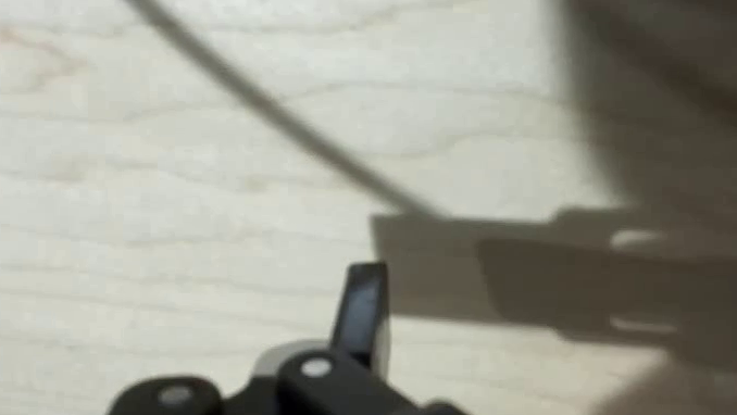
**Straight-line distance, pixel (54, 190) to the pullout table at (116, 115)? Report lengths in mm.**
29 millimetres.

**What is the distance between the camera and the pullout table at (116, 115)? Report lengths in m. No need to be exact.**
0.18 metres.

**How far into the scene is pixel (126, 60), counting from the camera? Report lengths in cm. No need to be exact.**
17 centimetres.

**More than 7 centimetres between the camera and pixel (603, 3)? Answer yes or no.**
Yes.

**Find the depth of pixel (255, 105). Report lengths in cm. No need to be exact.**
17 centimetres.

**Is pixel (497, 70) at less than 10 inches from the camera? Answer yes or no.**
Yes.

